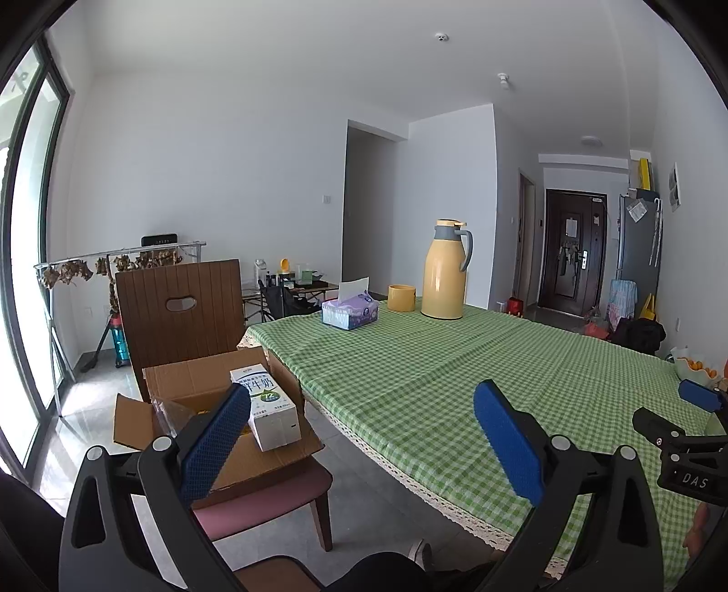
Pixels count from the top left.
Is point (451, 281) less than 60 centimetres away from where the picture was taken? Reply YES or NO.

NO.

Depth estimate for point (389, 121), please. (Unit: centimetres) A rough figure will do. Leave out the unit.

313

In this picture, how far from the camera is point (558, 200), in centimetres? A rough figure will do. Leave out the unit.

361

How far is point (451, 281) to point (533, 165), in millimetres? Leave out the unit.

4092

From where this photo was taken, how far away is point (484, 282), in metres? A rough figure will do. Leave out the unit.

2.84

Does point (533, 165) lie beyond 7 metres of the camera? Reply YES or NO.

NO.

